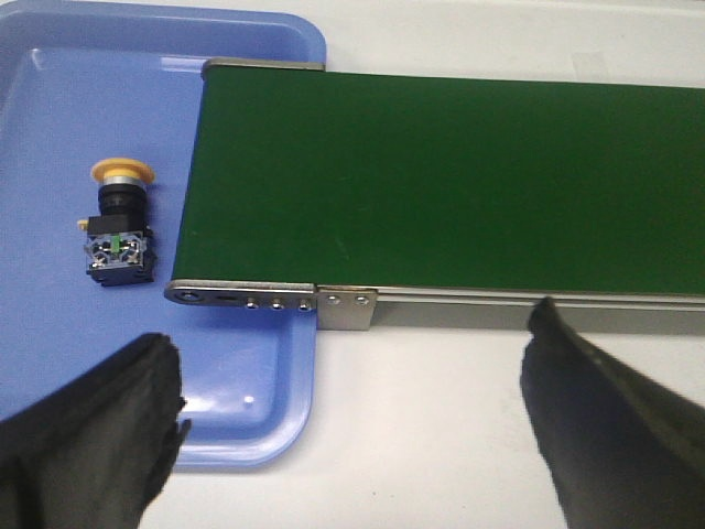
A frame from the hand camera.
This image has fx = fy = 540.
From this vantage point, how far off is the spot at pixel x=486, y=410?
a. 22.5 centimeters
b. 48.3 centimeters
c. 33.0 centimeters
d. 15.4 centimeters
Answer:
c.
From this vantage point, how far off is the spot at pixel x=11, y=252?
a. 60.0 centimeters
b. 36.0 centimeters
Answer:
b.
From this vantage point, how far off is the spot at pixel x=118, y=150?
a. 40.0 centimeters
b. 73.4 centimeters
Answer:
a.
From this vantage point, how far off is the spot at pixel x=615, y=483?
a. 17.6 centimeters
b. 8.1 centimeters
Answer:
b.
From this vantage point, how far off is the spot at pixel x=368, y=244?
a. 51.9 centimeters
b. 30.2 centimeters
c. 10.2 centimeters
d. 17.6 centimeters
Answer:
b.
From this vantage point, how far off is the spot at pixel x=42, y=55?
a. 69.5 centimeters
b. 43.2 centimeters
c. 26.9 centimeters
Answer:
b.
